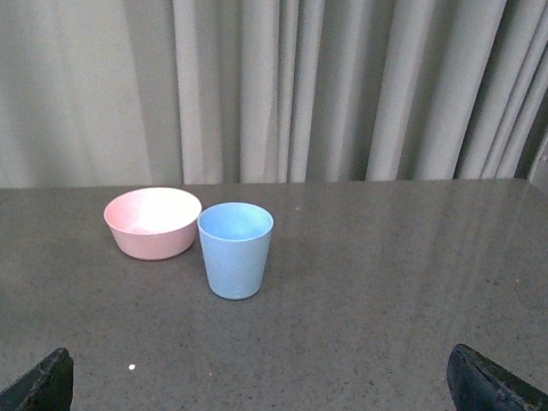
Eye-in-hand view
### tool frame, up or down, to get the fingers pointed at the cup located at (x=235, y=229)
down

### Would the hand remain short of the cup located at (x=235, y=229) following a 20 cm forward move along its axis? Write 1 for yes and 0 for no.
1

